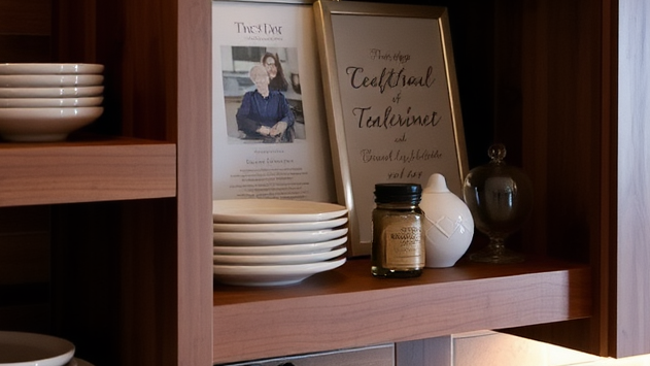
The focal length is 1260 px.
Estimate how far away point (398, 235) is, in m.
1.466
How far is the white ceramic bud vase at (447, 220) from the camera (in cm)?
152.7
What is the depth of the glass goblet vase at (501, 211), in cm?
159.0
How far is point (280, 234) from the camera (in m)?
1.347
